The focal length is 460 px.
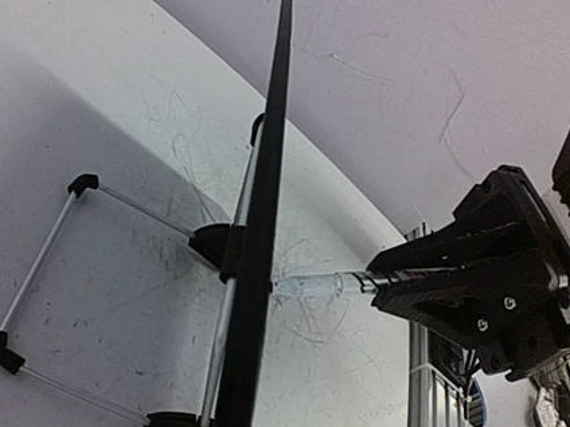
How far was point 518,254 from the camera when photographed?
19.0cm

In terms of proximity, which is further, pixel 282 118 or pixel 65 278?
pixel 65 278

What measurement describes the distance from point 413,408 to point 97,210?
1.251 feet

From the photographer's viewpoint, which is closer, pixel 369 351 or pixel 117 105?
pixel 117 105

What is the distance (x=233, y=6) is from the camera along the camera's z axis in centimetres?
63.7

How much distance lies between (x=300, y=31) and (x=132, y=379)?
54.3cm

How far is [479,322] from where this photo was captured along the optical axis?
211 millimetres

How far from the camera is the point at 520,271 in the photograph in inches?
7.31

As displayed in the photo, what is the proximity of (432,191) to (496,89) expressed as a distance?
0.19 metres

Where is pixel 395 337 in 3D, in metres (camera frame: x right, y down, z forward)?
(0.134, 0.145, 0.520)

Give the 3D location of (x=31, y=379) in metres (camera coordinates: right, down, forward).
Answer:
(-0.136, 0.091, 0.210)

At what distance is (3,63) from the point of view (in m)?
0.33

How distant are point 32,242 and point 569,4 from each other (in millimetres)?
711

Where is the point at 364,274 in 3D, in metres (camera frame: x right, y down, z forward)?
(0.034, 0.025, 0.190)

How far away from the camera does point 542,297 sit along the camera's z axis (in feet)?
0.61

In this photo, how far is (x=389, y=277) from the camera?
0.634 feet

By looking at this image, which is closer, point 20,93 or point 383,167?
point 20,93

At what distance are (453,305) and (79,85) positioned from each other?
36.3cm

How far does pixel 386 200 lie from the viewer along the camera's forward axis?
733 mm

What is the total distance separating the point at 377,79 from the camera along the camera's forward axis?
2.128 ft

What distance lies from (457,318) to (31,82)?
0.37m

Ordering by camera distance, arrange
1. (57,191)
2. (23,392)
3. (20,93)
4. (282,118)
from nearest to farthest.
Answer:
(282,118) → (23,392) → (57,191) → (20,93)

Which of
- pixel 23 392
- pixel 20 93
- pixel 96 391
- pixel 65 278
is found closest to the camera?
pixel 23 392
